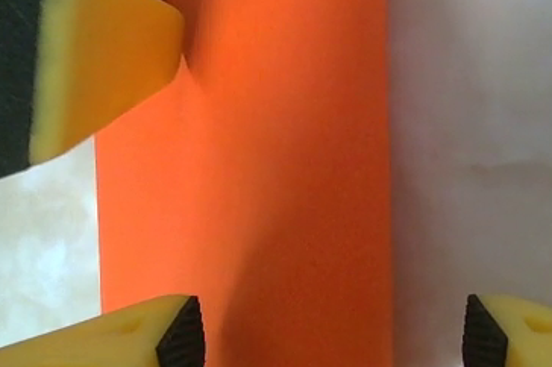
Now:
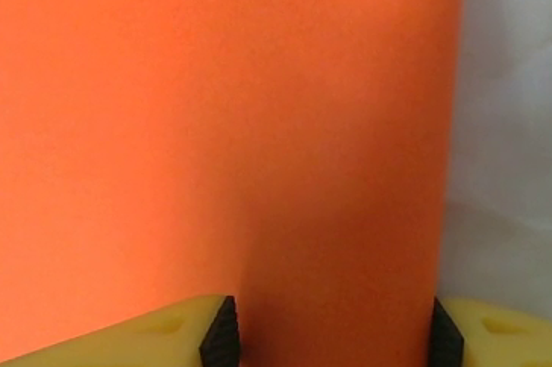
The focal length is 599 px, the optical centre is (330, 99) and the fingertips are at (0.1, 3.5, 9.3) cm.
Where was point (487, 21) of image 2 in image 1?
[535, 2]
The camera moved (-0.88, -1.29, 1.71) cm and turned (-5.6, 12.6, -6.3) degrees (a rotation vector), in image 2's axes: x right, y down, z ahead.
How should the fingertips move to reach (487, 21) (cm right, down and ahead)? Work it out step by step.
Match in image 1: (535, 2)
Lens distortion: small
Corrected for the turn = (535, 2) rotated by (5.6, -12.6, 6.3) degrees = (411, -37)
Parallax in x = 411 - 487 = -76 px
Pixels from centre = 411 - 330 = 81 px
Depth = (focal length · move right - pixels from centre · move ahead) / parallax = (599 · (-0.88) - 81 · 1.71) / (-76) = (-527.12 - 138.51) / (-76) = -665.63 / (-76) = 8.8 cm
Right of the camera = (x - centre x) · depth / focal length = (487 - 330) · 8.8 / 599 = 2.3 cm
Down from the camera = (y - centre y) · depth / focal length = (21 - 99) · 8.8 / 599 = -1.1 cm
Offset = (right, down, depth) - fingertips = (2.3, -1.1, 8.8) - (0.1, 3.5, 9.3) = (2.2, -4.6, -0.5) cm
Between the fingers? no
